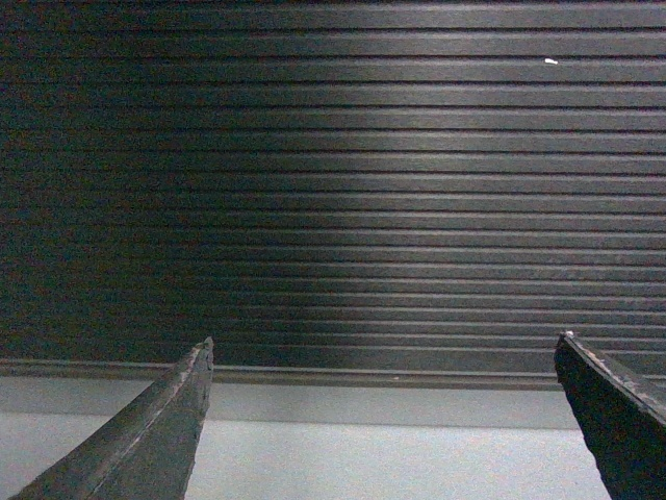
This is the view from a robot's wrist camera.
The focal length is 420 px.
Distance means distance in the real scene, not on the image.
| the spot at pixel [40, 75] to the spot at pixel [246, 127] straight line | 20.5cm |
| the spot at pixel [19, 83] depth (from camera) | 41.1cm |
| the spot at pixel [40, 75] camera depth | 40.7cm |
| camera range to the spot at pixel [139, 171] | 44.6cm |
